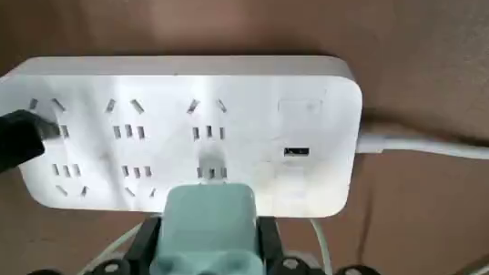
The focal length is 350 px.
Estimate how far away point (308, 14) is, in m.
0.174
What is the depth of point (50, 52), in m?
0.191
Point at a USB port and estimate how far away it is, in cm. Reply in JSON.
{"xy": [290, 151], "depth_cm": 17.8}
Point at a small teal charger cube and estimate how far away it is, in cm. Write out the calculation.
Position in the image: (208, 237)
Edge pixels: (157, 245), (258, 242)
Span in pixels = √((258 - 157)² + (245 - 242)²) = 101 px
Real span ≈ 3.7 cm
Depth = focal length × real span / span in pixels = 350 × 3.7 / 101 = 12.8 cm
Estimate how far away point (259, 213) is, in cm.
19.8
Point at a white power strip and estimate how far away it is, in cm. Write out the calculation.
Position in the image: (150, 126)
Edge pixels: (60, 137), (356, 137)
Span in pixels = 356 - 60 = 296 px
Real span ≈ 15.1 cm
Depth = focal length × real span / span in pixels = 350 × 15.1 / 296 = 17.9 cm
